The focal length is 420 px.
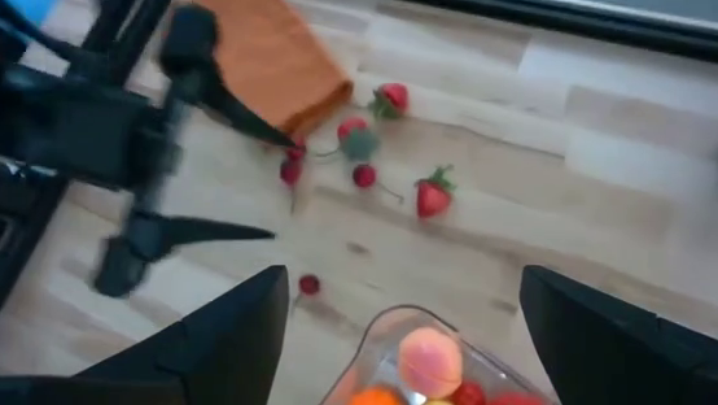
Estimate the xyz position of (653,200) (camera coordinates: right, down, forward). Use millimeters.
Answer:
(257, -2, 353)

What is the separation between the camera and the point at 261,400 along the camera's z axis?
85 mm

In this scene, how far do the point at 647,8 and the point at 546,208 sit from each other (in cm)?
22.0

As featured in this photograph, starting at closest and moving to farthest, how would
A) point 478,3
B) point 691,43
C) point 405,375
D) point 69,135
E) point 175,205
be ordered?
point 69,135, point 405,375, point 691,43, point 478,3, point 175,205

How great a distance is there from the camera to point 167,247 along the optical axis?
10.54 inches

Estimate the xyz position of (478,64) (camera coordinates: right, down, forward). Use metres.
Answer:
(0.124, -0.142, 0.432)

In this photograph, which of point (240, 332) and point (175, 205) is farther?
point (175, 205)

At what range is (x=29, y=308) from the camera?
489 mm

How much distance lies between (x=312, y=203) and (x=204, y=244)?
0.127m

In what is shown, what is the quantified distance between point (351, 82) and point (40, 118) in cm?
27.7

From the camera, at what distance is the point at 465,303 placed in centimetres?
37.0

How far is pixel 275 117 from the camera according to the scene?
1.482ft

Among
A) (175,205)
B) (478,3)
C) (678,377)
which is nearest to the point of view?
(678,377)

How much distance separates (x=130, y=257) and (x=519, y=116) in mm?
349

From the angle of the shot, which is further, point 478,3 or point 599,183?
point 478,3

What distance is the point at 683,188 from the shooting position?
0.350 metres

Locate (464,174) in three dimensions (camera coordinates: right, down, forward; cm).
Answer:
(10.2, -2.7, 40.3)

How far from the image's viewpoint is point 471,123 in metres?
0.416

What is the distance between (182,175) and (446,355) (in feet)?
1.141

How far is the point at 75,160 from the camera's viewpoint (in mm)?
250

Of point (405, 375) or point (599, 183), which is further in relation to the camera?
point (599, 183)

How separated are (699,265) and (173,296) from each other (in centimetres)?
49.0

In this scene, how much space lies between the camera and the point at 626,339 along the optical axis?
68 mm
